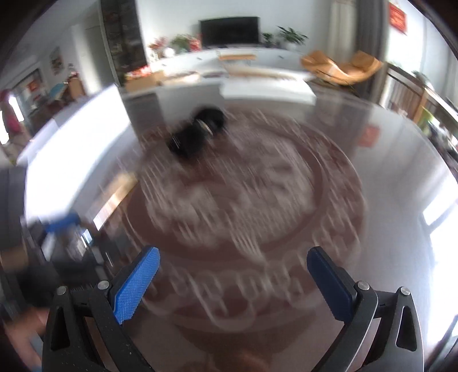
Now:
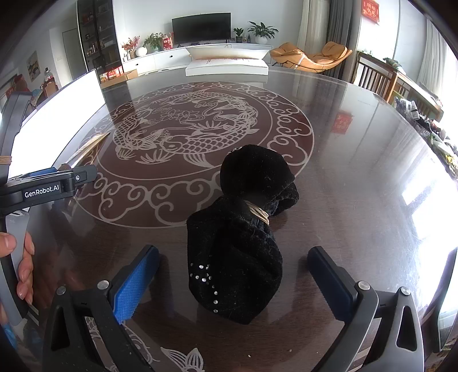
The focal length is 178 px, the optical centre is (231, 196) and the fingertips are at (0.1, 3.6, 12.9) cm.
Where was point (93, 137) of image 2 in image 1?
[118, 177]
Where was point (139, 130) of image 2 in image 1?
[173, 181]
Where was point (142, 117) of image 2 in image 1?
[175, 159]
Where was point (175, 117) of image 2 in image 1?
[214, 166]
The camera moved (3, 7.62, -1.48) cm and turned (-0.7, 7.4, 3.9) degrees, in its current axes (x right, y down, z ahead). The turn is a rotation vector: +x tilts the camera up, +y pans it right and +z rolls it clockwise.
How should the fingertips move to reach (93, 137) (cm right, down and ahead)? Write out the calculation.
Match in image 1: (118, 177)
Lens distortion: too large to triangulate
Estimated depth: about 20.4 cm
Right of the camera: about -21.5 cm
Down from the camera: about -9.2 cm
From the fingertips = (right, down, depth) - fingertips = (-21.5, -9.2, 20.4) - (0.1, 3.6, 12.9) = (-21.6, -12.8, 7.5) cm
Is that point where the fingertips would close? no
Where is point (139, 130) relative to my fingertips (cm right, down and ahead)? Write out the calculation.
Match in image 1: (173, 181)
Lens distortion: too large to triangulate
Estimated depth: about 20.9 cm
Right of the camera: about -12.7 cm
Down from the camera: about -9.0 cm
From the fingertips = (right, down, depth) - fingertips = (-12.7, -9.0, 20.9) - (0.1, 3.6, 12.9) = (-12.8, -12.6, 8.0) cm
Is that point where the fingertips would close? no
